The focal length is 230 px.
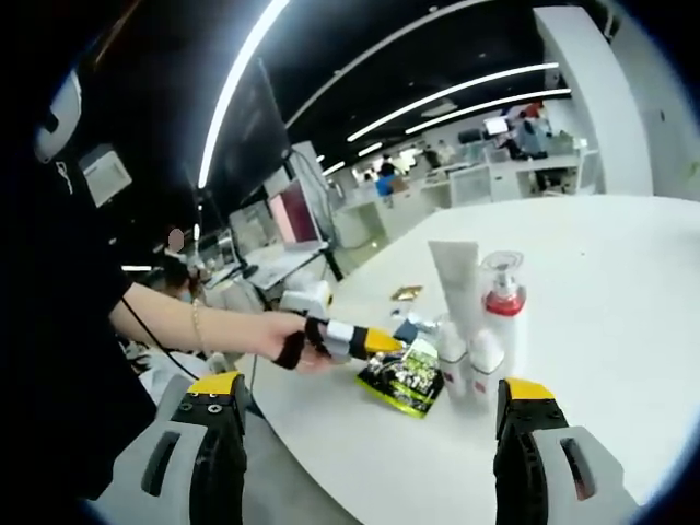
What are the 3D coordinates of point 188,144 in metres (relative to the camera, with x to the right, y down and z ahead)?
(-2.488, -1.804, 2.211)

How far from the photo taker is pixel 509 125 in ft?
11.336

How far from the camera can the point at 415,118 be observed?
171.00 inches

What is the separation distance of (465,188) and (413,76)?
9.954ft

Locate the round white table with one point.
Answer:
(611, 328)

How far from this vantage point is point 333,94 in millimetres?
3108

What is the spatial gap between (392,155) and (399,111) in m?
1.109

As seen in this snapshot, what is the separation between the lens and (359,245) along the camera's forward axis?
13.087ft

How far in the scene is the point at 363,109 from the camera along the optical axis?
3.979m

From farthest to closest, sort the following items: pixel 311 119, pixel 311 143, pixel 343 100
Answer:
pixel 311 143 > pixel 311 119 > pixel 343 100

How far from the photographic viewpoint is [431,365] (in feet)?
1.015

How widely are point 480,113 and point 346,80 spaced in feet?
10.769

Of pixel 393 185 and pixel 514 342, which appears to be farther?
pixel 393 185

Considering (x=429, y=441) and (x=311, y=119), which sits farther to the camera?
(x=311, y=119)

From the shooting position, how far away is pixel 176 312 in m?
0.235

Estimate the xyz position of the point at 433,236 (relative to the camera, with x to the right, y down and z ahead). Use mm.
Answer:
(268, -130, 840)

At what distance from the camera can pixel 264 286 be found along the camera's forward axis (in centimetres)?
66.9

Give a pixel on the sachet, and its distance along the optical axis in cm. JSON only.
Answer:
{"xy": [401, 377], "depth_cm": 31.3}

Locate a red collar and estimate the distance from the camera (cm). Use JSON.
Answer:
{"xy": [503, 306], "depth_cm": 18.3}

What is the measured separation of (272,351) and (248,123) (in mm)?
730
